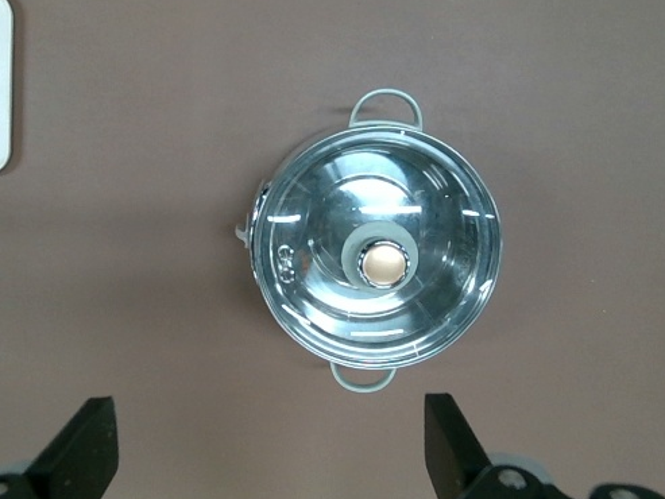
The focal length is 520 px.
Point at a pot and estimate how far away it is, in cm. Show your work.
Location: (370, 235)
Endpoints: (294, 151), (456, 339)
Size in the image = √((456 − 294)² + (339 − 151)²) = 248 px
Physical size ≈ 24.6 cm
Distance = focal length × physical size / size in the image = 520 × 24.6 / 248 = 51.6 cm
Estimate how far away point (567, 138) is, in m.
0.607
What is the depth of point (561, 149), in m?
0.609
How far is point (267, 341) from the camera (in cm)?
64.6
